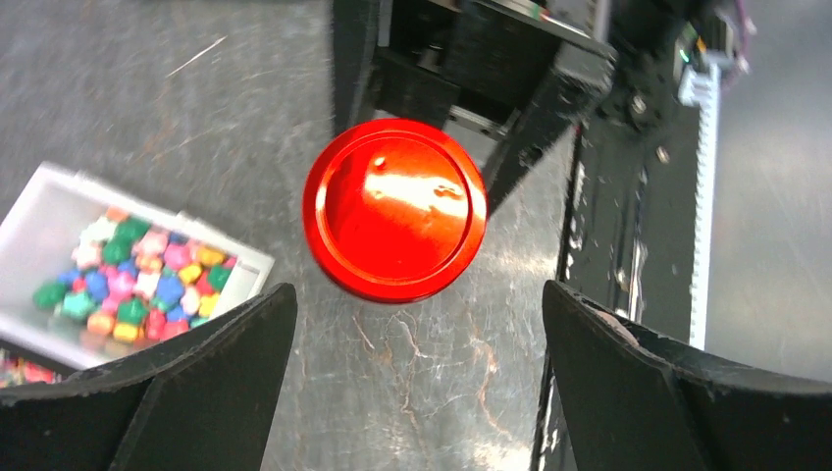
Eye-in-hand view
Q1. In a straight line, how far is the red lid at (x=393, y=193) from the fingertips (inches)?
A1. Looks like 1.4 in.

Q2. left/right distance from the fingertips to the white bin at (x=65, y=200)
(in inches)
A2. Probably 11.2 in to the left.

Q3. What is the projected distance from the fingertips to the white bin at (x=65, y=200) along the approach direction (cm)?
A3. 15.9 cm.

